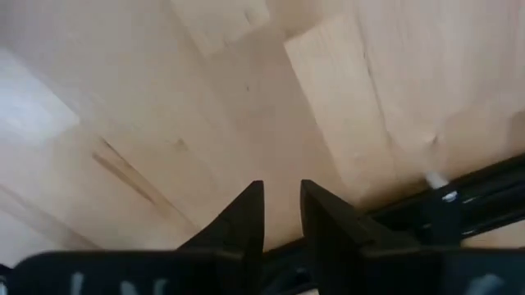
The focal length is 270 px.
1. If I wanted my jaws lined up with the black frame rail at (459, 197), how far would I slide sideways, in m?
Right: 0.179 m
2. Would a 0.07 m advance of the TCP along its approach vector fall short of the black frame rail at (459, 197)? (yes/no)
Yes
